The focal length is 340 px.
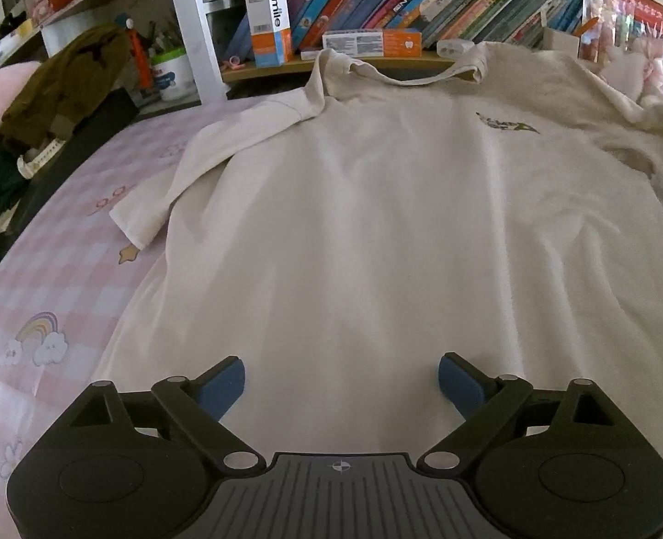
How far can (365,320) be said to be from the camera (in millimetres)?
175

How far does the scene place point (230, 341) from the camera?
17.6 cm

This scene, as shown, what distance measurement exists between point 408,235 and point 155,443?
189 mm

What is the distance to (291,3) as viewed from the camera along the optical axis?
1.375 ft

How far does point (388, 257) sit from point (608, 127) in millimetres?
356

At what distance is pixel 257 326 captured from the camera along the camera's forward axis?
18.1 centimetres

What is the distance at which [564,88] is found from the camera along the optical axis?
0.300 metres

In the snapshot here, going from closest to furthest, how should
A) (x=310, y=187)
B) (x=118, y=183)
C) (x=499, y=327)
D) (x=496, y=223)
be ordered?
(x=499, y=327) < (x=496, y=223) < (x=310, y=187) < (x=118, y=183)

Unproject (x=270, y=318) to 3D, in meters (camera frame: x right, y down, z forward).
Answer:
(-0.033, 0.026, 0.184)

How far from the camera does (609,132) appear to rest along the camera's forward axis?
0.942ft

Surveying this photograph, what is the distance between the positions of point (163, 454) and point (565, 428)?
0.088 meters

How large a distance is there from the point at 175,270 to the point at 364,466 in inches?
7.84

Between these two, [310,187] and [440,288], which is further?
[310,187]

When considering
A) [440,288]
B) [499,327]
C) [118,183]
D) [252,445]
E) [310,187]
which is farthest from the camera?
[118,183]

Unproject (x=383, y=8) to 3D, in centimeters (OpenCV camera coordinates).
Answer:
(7.6, -40.3, 41.0)

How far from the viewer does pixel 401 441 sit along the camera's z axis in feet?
0.430

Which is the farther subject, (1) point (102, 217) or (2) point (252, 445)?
(1) point (102, 217)

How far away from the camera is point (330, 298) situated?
0.618 feet

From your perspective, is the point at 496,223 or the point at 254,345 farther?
the point at 496,223

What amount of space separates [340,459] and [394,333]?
0.112 meters

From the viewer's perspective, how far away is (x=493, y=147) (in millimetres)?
286

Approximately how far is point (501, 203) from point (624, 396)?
0.531ft

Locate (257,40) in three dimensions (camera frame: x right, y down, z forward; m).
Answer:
(-0.112, -0.336, 0.414)
